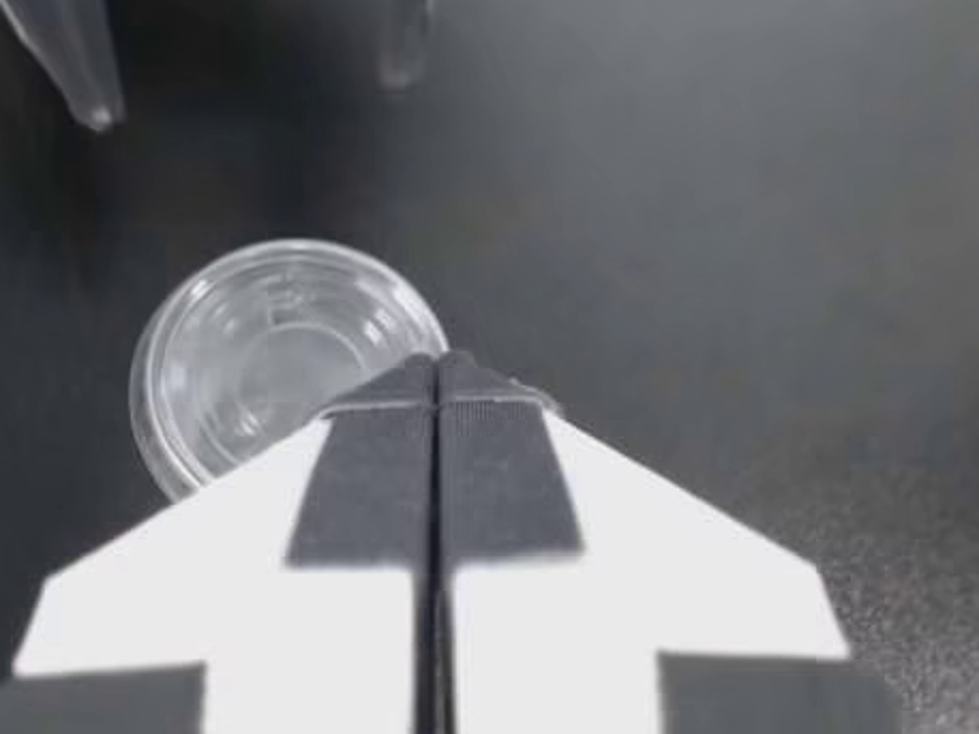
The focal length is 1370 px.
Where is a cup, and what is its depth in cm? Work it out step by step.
Location: (283, 362)
Endpoints: (131, 417), (393, 270)
Size in pixels = √((393 - 131)² + (417 - 270)²) = 300 px
True size ≈ 4.7 cm
Depth = focal length × true size / size in pixels = 1370 × 4.7 / 300 = 21.5 cm
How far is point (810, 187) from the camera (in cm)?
25.0
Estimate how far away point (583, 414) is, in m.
0.223
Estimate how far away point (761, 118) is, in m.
0.253
